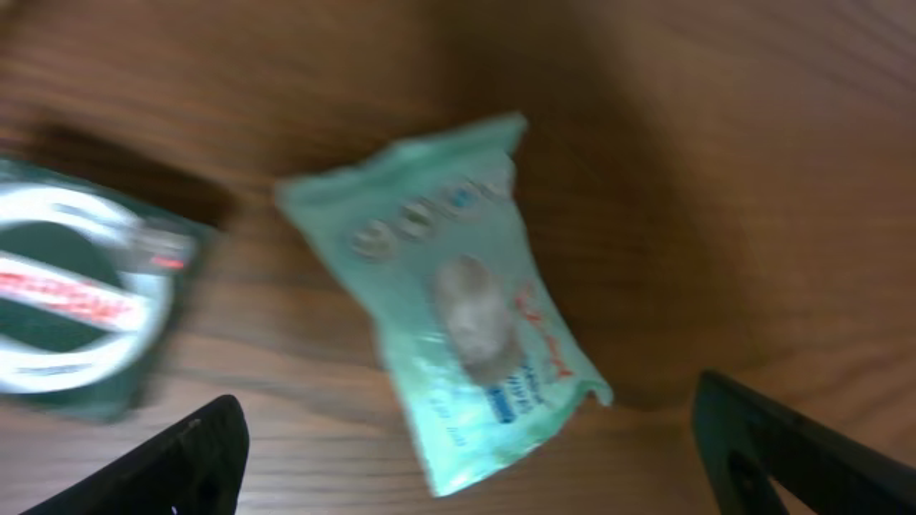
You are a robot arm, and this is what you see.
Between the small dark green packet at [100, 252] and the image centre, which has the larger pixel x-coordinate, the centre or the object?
the centre
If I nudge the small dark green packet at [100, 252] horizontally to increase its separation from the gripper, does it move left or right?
left
